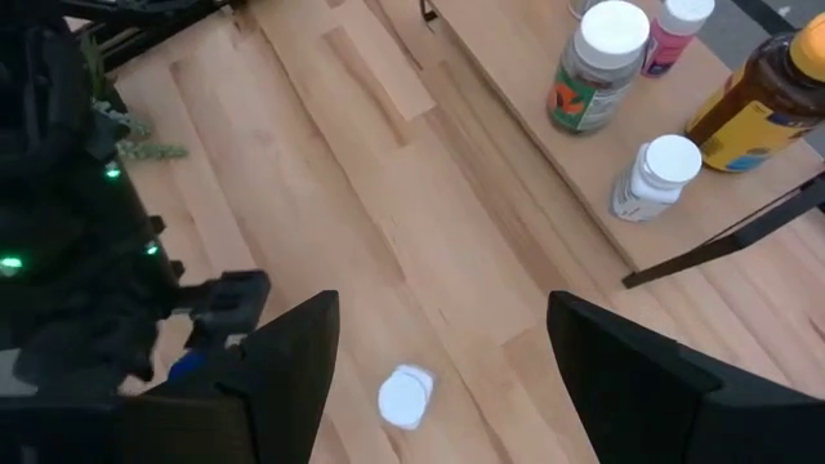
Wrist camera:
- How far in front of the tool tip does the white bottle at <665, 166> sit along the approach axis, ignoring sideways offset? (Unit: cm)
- 21.5 centimetres.
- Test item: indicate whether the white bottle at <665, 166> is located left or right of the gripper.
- Right.
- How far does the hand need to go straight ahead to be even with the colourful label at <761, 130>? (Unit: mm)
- 230 millimetres.
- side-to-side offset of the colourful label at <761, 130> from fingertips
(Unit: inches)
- Right: 10.2 inches.
